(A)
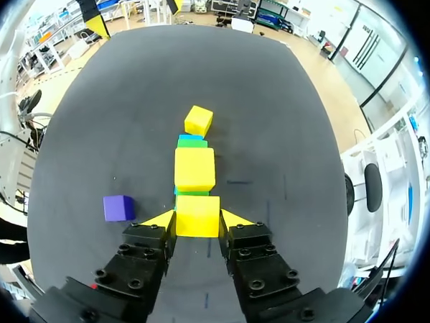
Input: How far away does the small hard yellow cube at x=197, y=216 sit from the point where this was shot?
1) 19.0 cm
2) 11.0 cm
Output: 2)
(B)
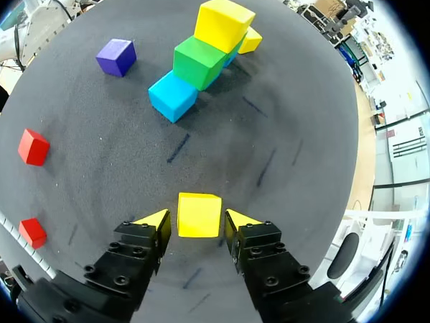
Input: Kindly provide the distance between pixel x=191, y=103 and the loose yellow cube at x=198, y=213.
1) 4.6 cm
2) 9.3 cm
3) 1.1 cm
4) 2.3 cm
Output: 2)
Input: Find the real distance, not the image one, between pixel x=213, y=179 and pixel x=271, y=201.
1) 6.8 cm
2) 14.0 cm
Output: 1)
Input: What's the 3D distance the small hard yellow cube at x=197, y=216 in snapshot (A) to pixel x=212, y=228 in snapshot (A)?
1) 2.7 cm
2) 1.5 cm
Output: 2)
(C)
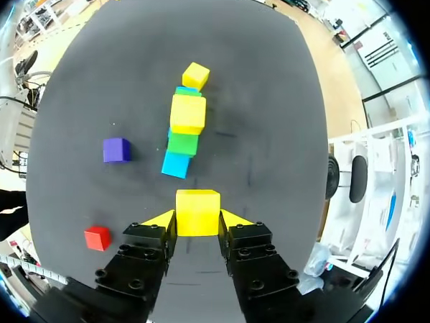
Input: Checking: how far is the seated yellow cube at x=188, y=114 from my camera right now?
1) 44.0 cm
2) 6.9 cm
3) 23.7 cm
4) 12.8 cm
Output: 4)
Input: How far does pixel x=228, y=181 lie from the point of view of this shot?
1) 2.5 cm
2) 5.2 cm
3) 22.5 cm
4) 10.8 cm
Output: 3)
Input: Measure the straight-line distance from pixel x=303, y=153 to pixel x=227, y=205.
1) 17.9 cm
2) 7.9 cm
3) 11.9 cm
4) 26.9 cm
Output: 1)
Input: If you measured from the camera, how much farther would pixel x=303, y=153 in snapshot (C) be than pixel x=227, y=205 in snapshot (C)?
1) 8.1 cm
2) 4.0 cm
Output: 2)
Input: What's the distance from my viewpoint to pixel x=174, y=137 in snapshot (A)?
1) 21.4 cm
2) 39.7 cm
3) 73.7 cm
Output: 1)
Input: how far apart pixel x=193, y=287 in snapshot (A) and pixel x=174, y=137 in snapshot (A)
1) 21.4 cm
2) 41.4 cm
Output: 1)
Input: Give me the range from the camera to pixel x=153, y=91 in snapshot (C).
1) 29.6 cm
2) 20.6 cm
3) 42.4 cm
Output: 2)
